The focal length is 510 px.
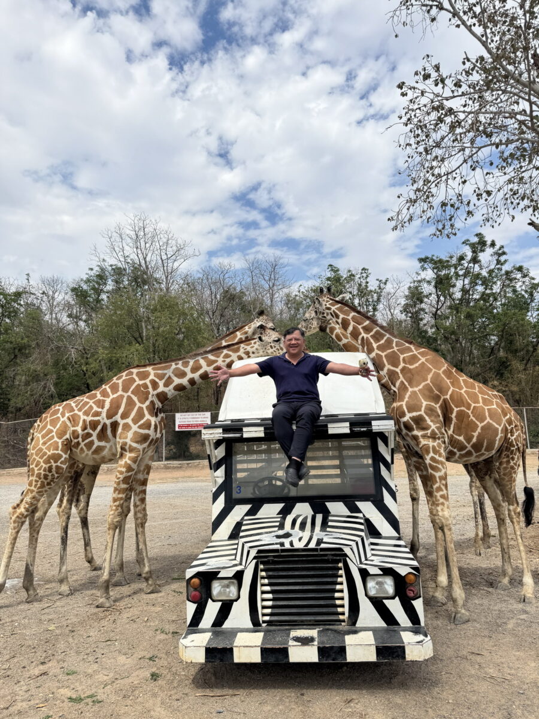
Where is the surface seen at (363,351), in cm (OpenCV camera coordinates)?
(134, -12, 729)

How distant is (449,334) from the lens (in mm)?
30797

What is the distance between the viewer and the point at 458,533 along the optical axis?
961 cm

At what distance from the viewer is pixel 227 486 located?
503cm

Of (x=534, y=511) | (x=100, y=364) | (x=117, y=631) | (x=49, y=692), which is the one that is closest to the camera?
(x=49, y=692)

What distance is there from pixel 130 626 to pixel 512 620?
409 centimetres

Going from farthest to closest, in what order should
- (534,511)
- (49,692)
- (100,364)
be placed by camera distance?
(100,364) → (534,511) → (49,692)

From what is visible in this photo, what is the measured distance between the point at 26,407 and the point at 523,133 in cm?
3147

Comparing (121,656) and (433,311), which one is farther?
(433,311)

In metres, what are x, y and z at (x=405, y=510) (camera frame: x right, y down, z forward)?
(3.20, 3.57, 12.04)

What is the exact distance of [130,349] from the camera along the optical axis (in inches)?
1041

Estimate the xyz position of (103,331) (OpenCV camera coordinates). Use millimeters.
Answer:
(-8951, -1505, 27562)

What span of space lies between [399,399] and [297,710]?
3.72m

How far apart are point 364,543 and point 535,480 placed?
46.1 ft

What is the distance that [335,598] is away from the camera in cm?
397

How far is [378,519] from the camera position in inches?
189

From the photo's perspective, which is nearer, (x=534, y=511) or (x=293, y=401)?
(x=293, y=401)

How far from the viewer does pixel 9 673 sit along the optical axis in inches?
180

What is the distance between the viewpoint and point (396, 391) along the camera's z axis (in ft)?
21.6

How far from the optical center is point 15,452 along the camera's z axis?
976 inches

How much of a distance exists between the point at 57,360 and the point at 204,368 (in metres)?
29.0

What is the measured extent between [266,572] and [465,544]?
6.00 meters

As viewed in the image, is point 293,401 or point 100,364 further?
point 100,364
